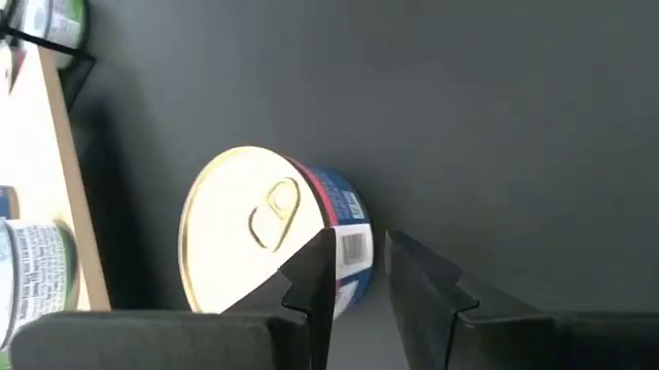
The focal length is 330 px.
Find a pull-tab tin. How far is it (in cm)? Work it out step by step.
Location: (273, 214)
Opposite edges: (258, 243), (291, 178)
Apparent size = √((291 - 258)² + (243 - 178)²) = 73 px
Actual size ≈ 3.0 cm
Distance from the camera = focal length × actual size / apparent size = 330 × 3.0 / 73 = 13.6 cm
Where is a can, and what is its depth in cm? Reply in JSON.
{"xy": [56, 19], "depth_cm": 32.4}
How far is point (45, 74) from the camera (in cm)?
28.7
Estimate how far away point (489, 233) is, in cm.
12.7
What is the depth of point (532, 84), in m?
0.121
